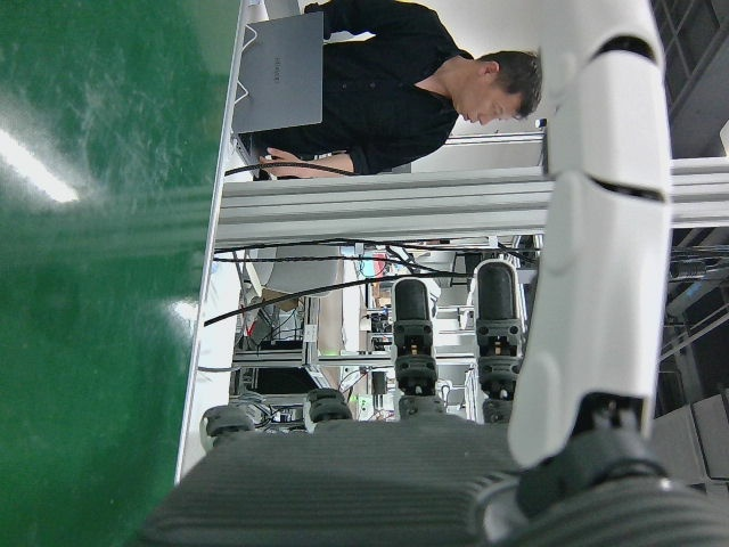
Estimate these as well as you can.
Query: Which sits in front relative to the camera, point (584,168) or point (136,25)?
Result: Point (584,168).
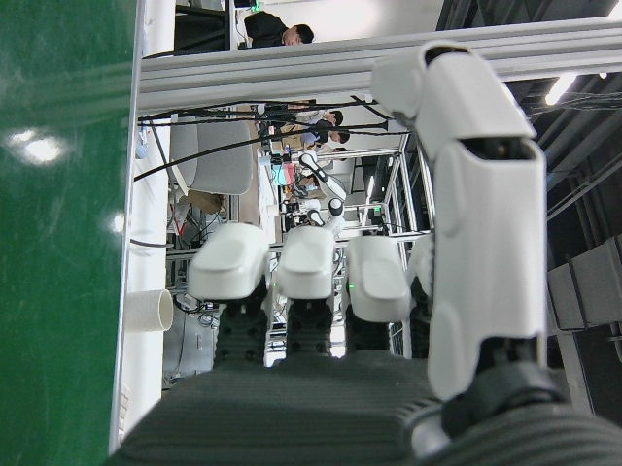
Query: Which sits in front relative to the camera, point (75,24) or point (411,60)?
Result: Point (411,60).
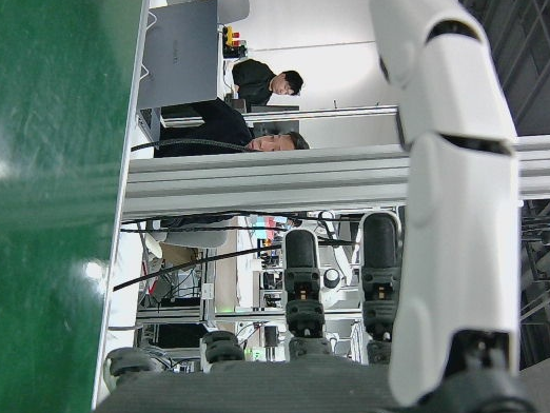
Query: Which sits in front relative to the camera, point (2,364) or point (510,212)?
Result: Point (510,212).
